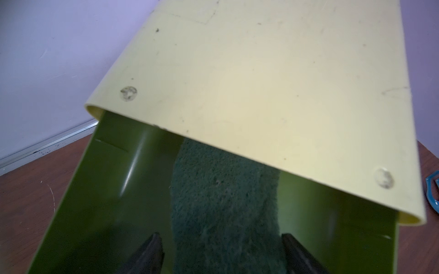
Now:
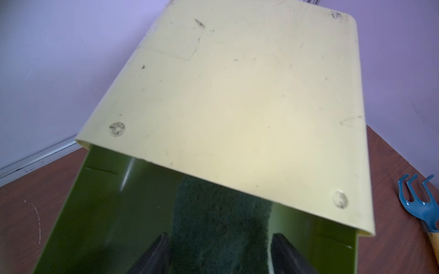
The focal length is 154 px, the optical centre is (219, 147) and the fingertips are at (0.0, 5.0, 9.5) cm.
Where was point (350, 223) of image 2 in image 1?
[397, 206]
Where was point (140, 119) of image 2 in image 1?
[156, 85]
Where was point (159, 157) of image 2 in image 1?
[174, 124]
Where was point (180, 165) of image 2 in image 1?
[196, 133]
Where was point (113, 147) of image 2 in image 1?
[125, 112]
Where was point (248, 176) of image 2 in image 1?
[273, 148]
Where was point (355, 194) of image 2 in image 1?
[403, 173]
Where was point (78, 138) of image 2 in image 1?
[88, 103]
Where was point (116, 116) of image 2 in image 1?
[127, 80]
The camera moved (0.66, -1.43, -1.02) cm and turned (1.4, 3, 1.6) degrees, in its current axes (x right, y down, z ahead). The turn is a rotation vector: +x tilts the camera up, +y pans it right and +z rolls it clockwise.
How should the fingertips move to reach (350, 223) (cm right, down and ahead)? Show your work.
Same point in image 1: (397, 206)
Lens distortion: small
With the camera's turn undone = (397, 206) rotated by (-1.4, -3, -1.6) degrees = (382, 202)
Disparity in x = 382 - 350 = 32 px
Pixels from centre = 382 - 219 = 163 px
Depth = (focal length * move right - pixels from centre * move ahead) / disparity = (154 * 0.66 - 163 * (-1.02)) / 32 = (101.64 - (-166.26)) / 32 = 267.9 / 32 = 8.4 cm
Right of the camera ≈ 7.2 cm
Down from the camera ≈ 3.8 cm
From the fingertips = (right, down, depth) - fingertips = (7.2, 3.8, 8.4) - (0.0, 5.0, 9.5) = (7.2, -1.2, -1.1) cm
Between the fingers? no
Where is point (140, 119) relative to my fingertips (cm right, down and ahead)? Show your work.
Same point in image 1: (156, 85)
Lens distortion: small
With the camera's turn undone = (156, 85) rotated by (-1.4, -3, -1.6) degrees = (145, 90)
Disparity in y = 90 - 119 = -29 px
Pixels from centre = 90 - 147 = -57 px
Depth = (focal length * move down - pixels from centre * move ahead) / disparity = (154 * (-1.43) - (-57) * (-1.02)) / (-29) = (-220.22 - 58.14) / (-29) = -278.36 / (-29) = 9.6 cm
Right of the camera = (x - centre x) * depth / focal length = (140 - 219) * 9.6 / 154 = -4.9 cm
Down from the camera = (y - centre y) * depth / focal length = (119 - 147) * 9.6 / 154 = -1.7 cm
From the fingertips = (right, down, depth) - fingertips = (-4.9, -1.7, 9.6) - (0.0, 5.0, 9.5) = (-4.9, -6.7, 0.1) cm
Between the fingers? no
